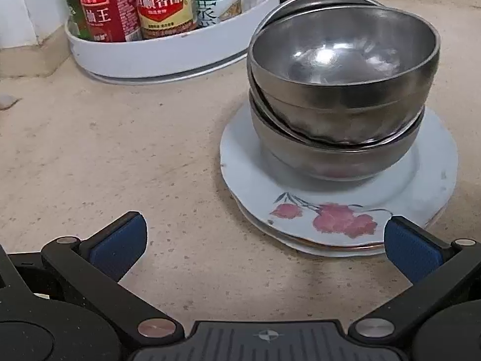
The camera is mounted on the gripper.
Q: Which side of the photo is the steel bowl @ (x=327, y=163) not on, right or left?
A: Left
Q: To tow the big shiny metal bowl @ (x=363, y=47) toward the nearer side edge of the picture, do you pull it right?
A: Yes
